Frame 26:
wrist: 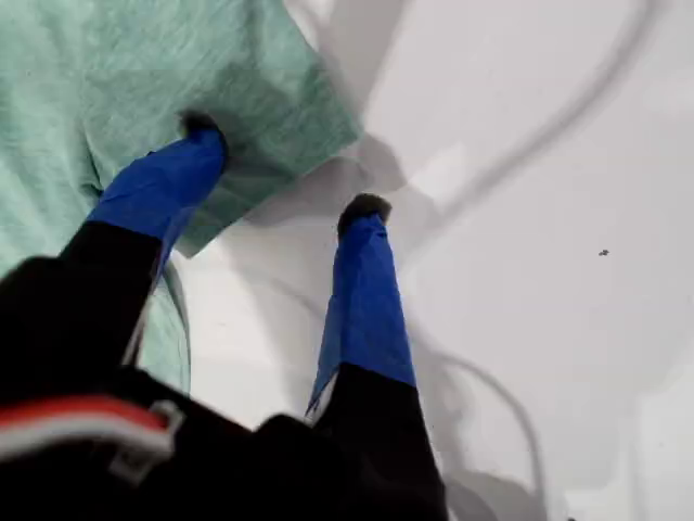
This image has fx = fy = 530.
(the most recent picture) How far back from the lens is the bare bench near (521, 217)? 193 mm
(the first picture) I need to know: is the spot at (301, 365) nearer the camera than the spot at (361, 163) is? no
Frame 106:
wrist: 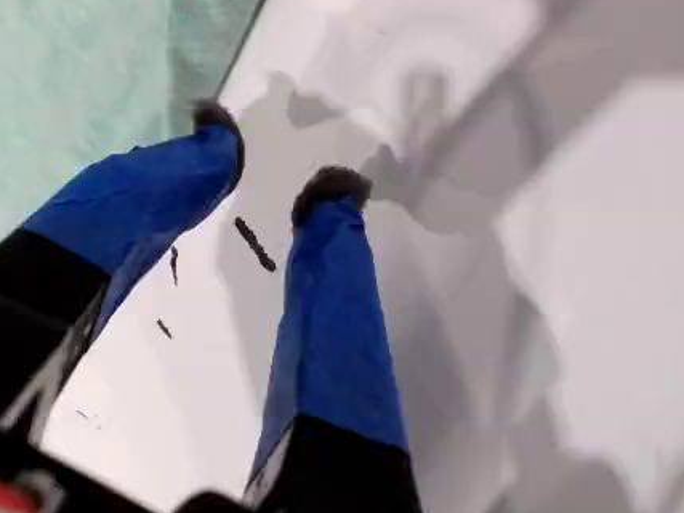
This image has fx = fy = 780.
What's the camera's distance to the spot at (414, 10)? 166 mm
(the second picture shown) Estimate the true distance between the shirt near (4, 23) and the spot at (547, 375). 173 mm
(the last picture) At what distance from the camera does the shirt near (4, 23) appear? 219 mm
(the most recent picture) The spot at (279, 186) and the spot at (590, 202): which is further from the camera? the spot at (279, 186)
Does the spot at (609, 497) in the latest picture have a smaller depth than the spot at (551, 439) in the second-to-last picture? yes
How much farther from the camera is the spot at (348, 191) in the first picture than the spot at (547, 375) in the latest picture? 44 mm
